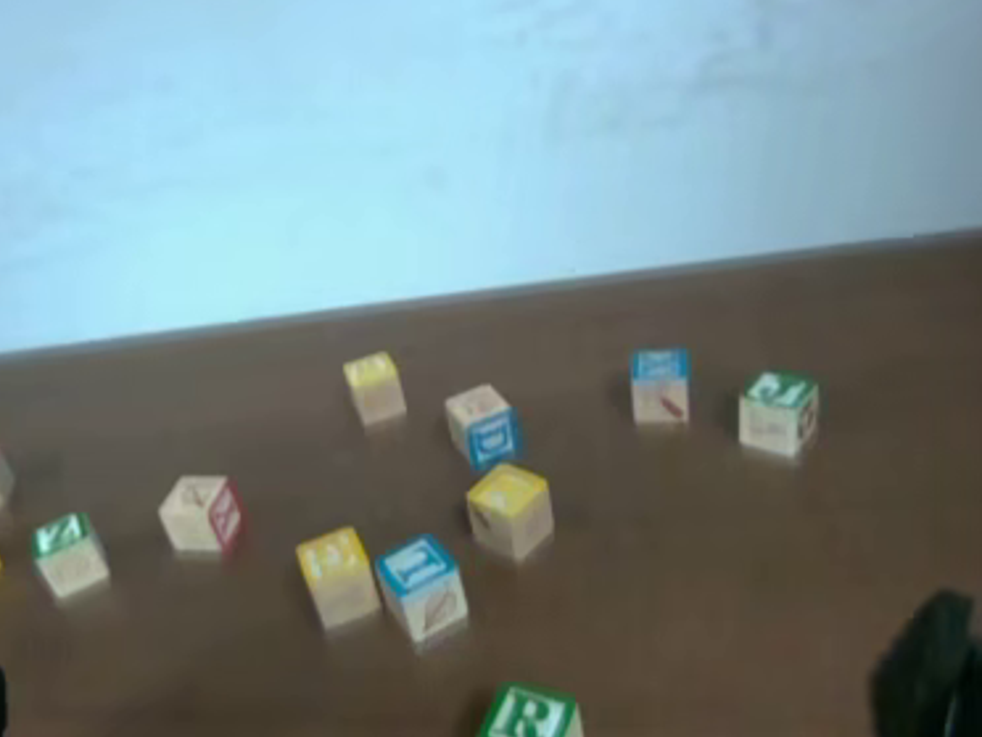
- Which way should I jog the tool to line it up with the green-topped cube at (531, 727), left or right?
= right
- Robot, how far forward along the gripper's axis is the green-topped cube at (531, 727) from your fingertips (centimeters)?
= 15.8
